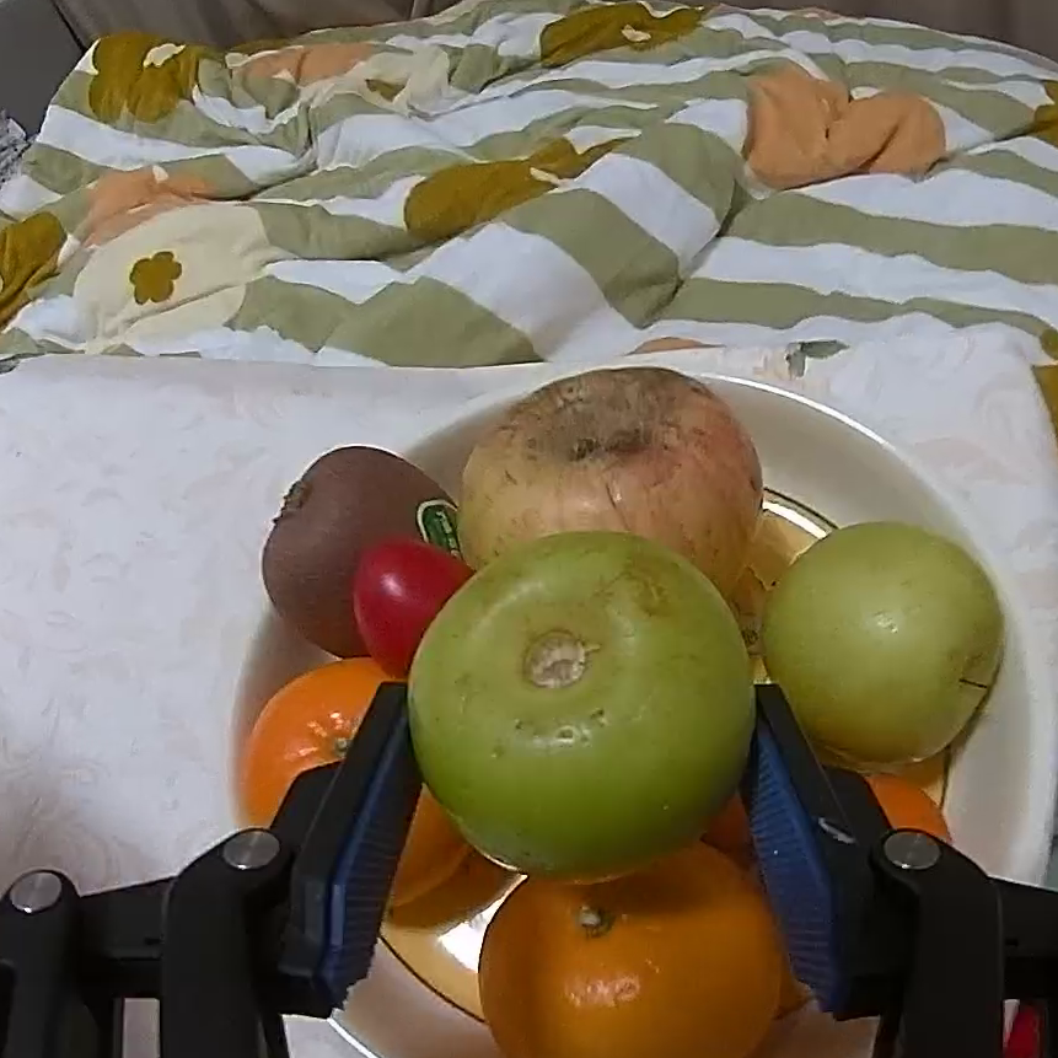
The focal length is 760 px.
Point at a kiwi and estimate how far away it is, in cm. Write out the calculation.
Position in the image: (358, 499)
Edge pixels: (294, 627), (392, 454)
Apparent size = √((392 - 294)² + (627 - 454)²) = 199 px
Actual size ≈ 4.9 cm
Depth = focal length · actual size / apparent size = 760 · 4.9 / 199 = 18.7 cm
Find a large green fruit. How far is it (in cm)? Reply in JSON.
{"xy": [583, 698], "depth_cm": 9.5}
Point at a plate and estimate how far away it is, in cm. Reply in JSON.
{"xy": [412, 1020], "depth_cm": 13.8}
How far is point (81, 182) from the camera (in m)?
0.879
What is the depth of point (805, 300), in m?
0.541
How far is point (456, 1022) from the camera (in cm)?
14.3
